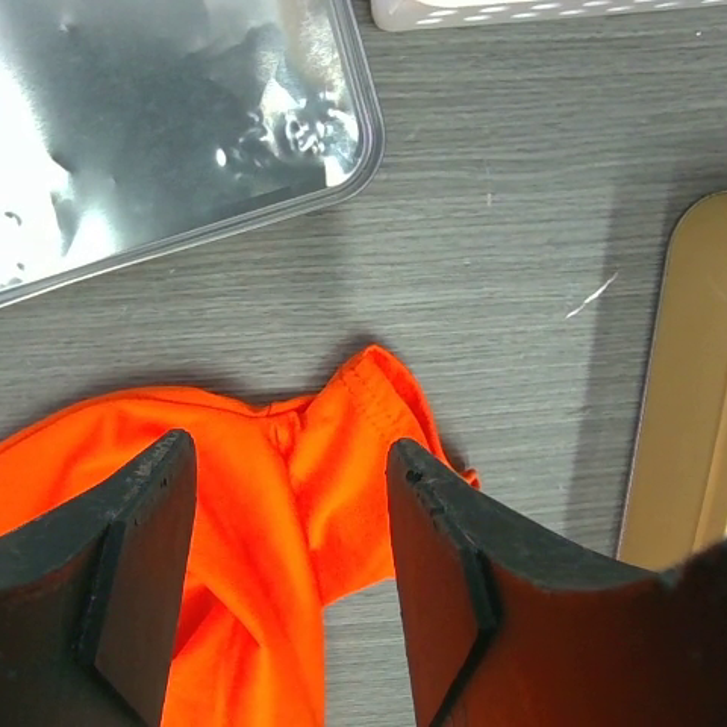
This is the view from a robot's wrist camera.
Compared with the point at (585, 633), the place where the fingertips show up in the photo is higher.
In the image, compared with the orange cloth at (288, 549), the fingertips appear higher.
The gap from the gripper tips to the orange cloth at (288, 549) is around 11.1 cm.
